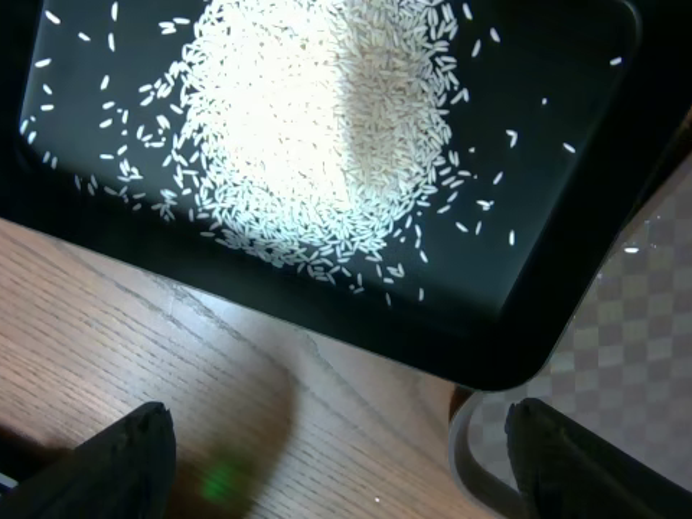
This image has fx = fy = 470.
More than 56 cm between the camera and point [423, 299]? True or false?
false
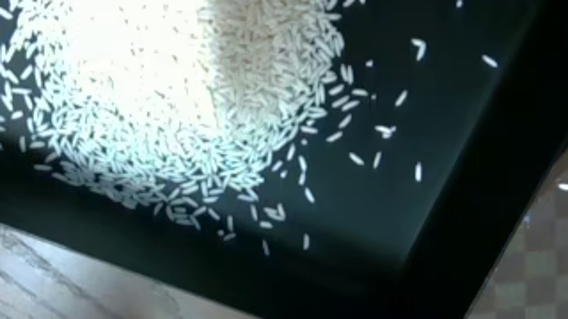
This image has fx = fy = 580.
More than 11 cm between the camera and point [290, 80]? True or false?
true
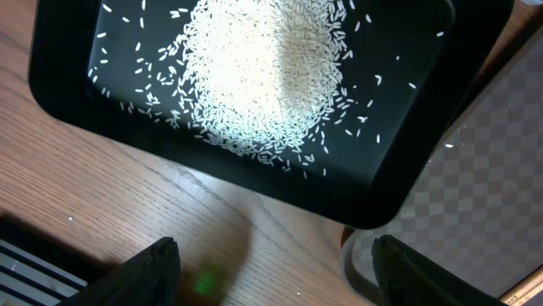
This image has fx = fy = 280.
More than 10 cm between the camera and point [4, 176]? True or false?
true
